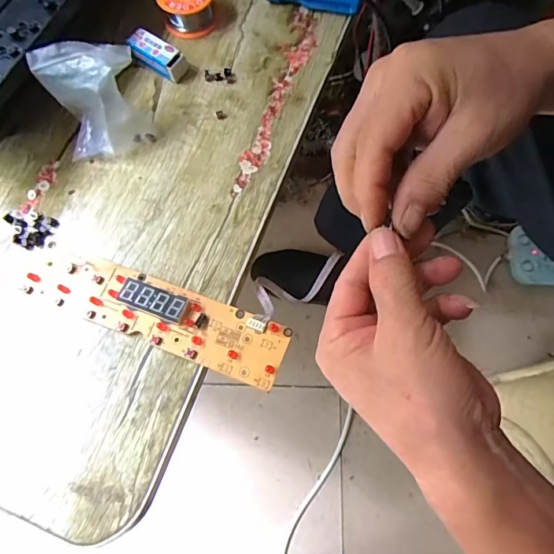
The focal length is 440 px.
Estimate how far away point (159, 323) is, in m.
0.32
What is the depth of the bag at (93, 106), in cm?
35.2
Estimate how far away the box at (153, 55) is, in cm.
39.7
